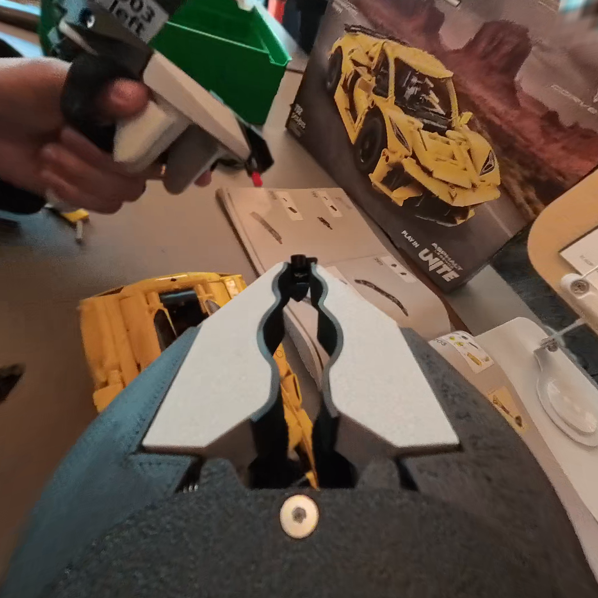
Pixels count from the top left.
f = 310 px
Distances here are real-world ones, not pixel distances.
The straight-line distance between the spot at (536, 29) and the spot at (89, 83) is 0.365 meters.
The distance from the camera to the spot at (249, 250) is 0.338 meters.
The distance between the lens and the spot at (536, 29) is 0.278 meters.
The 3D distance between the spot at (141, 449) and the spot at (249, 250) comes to 0.287 meters.
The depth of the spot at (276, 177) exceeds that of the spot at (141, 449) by 0.381 meters.
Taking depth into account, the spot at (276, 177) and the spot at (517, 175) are 0.288 meters apart.
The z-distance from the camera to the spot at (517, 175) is 0.318 meters.
